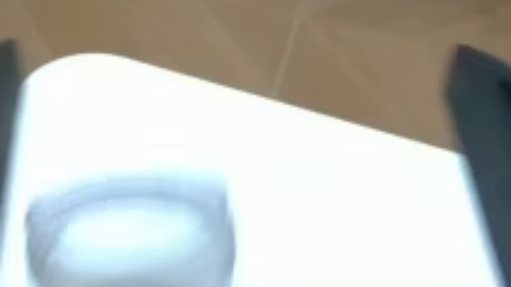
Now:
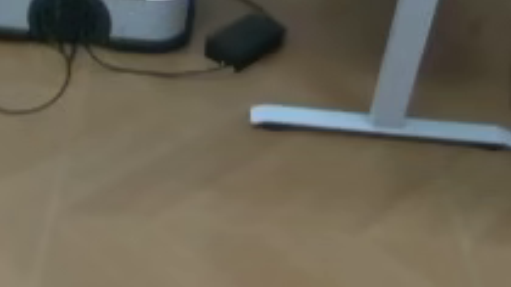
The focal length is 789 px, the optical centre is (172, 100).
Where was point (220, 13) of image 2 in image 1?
out of view
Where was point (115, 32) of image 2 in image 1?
out of view
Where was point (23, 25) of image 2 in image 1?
out of view
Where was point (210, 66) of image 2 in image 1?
out of view
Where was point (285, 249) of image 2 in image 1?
out of view
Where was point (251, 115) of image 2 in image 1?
out of view
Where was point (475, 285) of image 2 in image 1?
out of view
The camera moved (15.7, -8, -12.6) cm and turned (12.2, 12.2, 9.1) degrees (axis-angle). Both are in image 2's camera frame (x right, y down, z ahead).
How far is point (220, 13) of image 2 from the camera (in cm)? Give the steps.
Same point in image 1: out of view, so can't triangulate
Depth ≈ 214.9 cm
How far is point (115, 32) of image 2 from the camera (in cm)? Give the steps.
Same point in image 1: out of view, so can't triangulate
Depth ≈ 193.3 cm
